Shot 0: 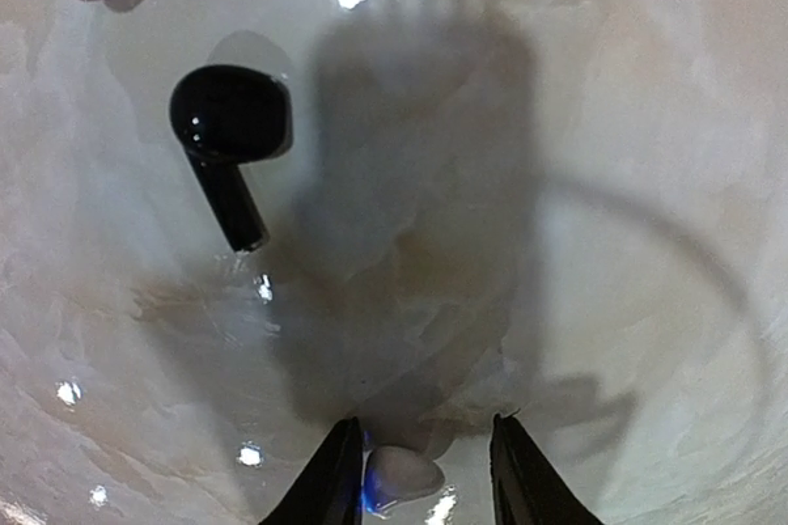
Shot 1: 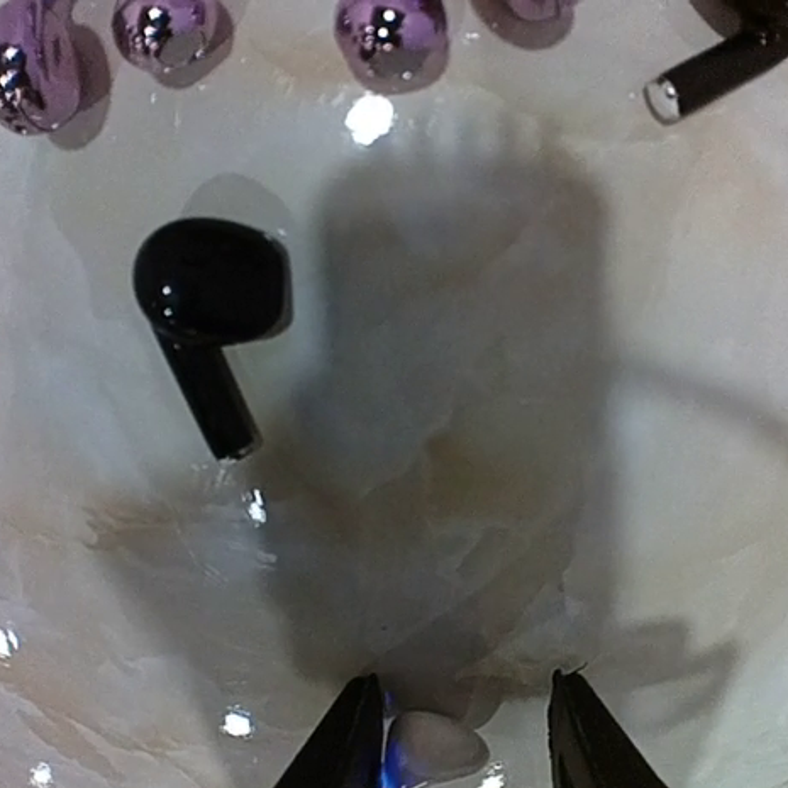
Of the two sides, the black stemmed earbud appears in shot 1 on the left.
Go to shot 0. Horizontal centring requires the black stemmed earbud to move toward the right.
